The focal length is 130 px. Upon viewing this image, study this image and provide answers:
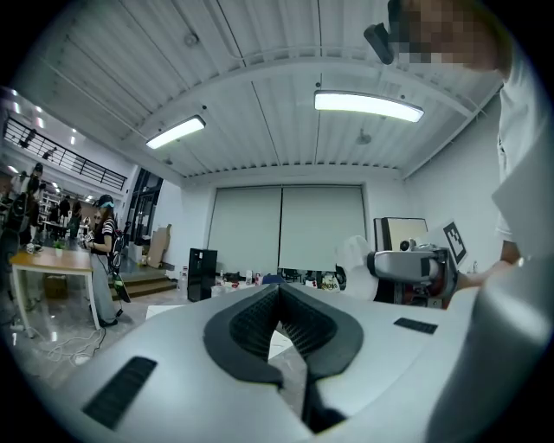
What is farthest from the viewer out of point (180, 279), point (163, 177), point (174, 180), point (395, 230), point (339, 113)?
point (174, 180)

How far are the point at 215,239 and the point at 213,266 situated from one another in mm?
825

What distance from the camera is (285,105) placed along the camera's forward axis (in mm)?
1372

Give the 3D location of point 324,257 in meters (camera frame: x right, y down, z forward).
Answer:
(0.968, 0.784, 2.594)

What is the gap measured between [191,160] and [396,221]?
446.7cm

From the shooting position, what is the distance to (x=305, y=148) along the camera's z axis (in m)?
2.213

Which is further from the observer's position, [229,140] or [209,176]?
[209,176]

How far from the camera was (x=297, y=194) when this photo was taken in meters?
2.979

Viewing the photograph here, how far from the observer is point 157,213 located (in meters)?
3.600

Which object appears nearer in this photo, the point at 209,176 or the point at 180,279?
the point at 180,279

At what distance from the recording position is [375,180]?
8.059ft

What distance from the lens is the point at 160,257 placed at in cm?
289.4

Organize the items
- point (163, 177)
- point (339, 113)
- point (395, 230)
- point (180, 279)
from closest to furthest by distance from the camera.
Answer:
point (339, 113) → point (395, 230) → point (180, 279) → point (163, 177)

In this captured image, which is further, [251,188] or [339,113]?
[251,188]

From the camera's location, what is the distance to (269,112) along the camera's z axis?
150.1 centimetres

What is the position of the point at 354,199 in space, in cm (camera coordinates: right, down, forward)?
(173.2, -46.7, 269.6)

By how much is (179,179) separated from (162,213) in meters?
1.362

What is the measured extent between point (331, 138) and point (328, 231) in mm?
1811

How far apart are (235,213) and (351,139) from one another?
2.923 m

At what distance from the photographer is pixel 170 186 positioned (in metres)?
3.692

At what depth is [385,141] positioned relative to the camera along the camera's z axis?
5.460 ft

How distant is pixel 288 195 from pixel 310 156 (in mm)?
1008

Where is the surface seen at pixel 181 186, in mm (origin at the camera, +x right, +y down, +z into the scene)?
(-2972, -1037, 3436)
